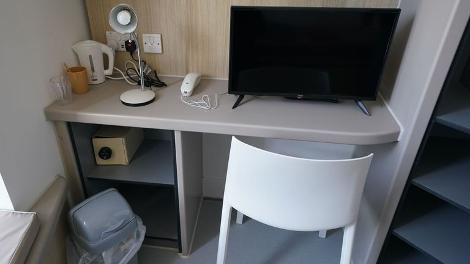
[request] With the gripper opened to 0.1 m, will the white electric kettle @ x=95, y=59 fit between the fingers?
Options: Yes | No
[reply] No
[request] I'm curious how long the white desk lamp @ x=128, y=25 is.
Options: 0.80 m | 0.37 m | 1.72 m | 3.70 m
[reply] 0.37 m
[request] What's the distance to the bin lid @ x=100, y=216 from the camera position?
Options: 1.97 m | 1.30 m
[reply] 1.30 m
